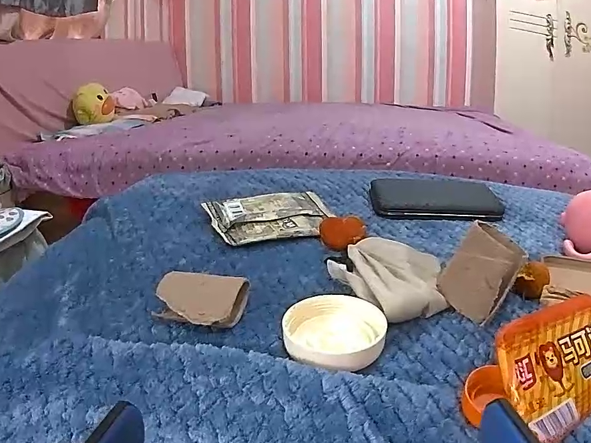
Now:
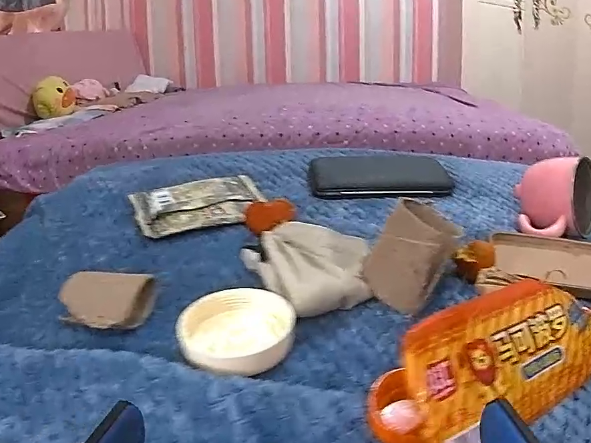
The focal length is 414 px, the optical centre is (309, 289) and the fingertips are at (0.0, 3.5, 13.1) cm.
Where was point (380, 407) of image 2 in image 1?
[472, 398]
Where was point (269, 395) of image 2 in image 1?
[375, 387]
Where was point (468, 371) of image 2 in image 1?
[542, 368]
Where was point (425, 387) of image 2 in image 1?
[515, 378]
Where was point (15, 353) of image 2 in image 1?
[110, 345]
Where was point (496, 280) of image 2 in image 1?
[556, 295]
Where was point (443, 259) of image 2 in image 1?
[512, 276]
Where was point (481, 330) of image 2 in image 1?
[551, 335]
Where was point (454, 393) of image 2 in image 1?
[534, 385]
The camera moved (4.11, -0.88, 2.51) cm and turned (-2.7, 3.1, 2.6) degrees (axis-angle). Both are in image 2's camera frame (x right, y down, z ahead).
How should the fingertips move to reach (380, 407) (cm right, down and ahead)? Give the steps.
Match in image 1: (472, 398)
Lens distortion: too large to triangulate
Estimated depth ≈ 16.8 cm
Right of the camera ≈ 3.0 cm
Down from the camera ≈ 5.0 cm
From the fingertips = (right, down, depth) - fingertips = (3.0, 5.0, 16.8) - (0.0, 3.5, 13.1) = (3.0, 1.5, 3.7) cm
Between the fingers? no
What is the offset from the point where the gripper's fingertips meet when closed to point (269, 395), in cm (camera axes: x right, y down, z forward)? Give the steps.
Match in image 1: (375, 387)
Lens distortion: small
Without the rotation = (375, 387) rotated by (2.7, -3.1, -2.6) degrees = (356, 363)
Shift in x = 356 - 269 = 87 px
Pixels from centre = 356 - 309 = 47 px
Depth = (focal length × move right - pixels from centre × move ahead) / shift = (414 × 4.11 - 47 × 2.51) / 87 = (1701.54 - 117.97) / 87 = 1583.57 / 87 = 18.2 cm
Right of the camera = (x - centre x) × depth / focal length = (269 - 309) × 18.2 / 414 = -1.8 cm
Down from the camera = (y - centre y) × depth / focal length = (395 - 289) × 18.2 / 414 = 4.7 cm
From the fingertips = (right, down, depth) - fingertips = (-1.8, 4.7, 18.2) - (0.0, 3.5, 13.1) = (-1.8, 1.2, 5.1) cm
Between the fingers? no
